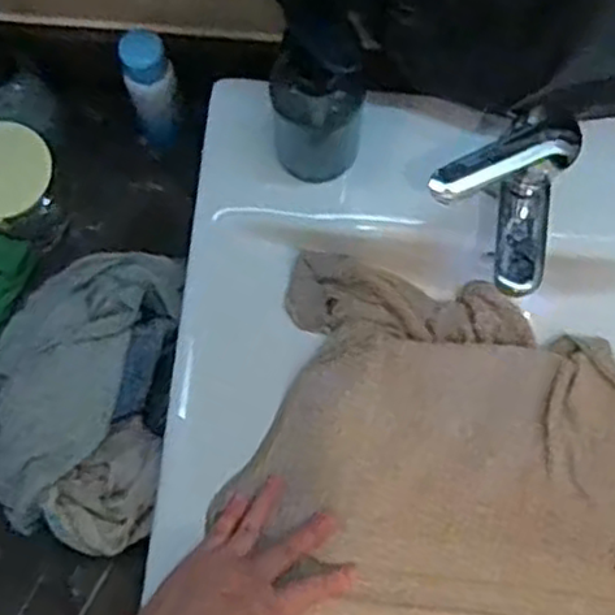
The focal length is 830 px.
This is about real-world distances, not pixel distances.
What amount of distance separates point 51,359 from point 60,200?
0.574 feet

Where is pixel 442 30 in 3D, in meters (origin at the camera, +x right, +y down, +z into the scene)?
(0.086, -0.177, 0.527)

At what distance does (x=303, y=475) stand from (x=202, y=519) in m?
0.085

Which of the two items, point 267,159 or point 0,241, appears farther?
point 0,241

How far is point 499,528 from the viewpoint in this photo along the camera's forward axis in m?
0.625

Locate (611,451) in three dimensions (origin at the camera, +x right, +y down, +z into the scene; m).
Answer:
(0.236, 0.112, 0.651)

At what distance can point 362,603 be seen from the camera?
58.3cm

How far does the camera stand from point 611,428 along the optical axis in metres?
0.656

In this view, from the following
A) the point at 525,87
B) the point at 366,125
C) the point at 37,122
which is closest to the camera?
the point at 525,87

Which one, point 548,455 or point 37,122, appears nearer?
point 548,455

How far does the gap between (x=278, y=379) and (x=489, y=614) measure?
225 millimetres

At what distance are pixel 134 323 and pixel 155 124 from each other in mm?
209

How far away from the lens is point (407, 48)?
0.543 m

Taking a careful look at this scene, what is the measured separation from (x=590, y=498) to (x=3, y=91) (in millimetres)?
586

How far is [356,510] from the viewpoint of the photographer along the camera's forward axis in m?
0.624

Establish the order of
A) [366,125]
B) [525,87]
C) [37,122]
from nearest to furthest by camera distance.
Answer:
[525,87] → [366,125] → [37,122]

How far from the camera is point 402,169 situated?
0.649 meters

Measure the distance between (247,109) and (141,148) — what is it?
7.30 inches

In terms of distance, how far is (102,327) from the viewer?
2.218 feet

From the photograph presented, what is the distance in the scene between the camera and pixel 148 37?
0.677 m

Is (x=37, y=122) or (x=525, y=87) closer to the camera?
(x=525, y=87)

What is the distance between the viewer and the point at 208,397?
2.029 feet

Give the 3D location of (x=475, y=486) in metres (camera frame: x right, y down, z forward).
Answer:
(0.129, 0.138, 0.647)
